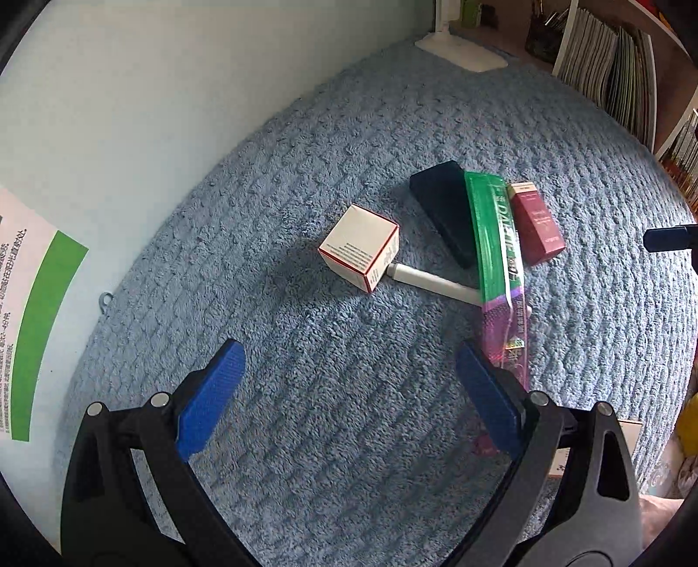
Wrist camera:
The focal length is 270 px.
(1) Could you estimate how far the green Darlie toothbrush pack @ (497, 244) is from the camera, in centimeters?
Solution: 17.6 cm
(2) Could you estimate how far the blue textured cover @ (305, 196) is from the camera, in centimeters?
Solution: 23.7 cm
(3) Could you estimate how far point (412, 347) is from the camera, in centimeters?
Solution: 18.2 cm
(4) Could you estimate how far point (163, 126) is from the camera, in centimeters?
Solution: 18.9 cm
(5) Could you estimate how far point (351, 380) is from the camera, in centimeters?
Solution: 17.9 cm
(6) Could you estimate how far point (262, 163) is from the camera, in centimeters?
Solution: 26.1 cm
